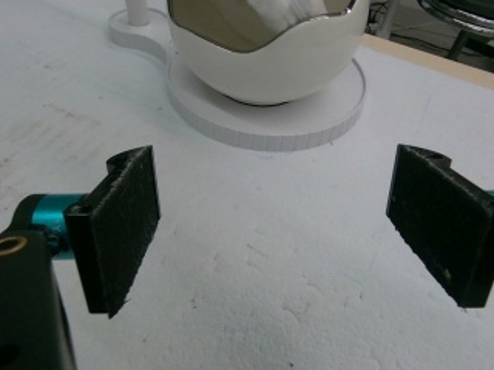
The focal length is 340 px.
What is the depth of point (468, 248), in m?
0.079
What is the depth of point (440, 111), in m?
0.283
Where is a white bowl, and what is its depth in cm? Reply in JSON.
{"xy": [266, 56], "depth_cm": 18.9}
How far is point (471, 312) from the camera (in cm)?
17.3
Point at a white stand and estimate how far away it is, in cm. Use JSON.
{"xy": [298, 125], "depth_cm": 24.1}
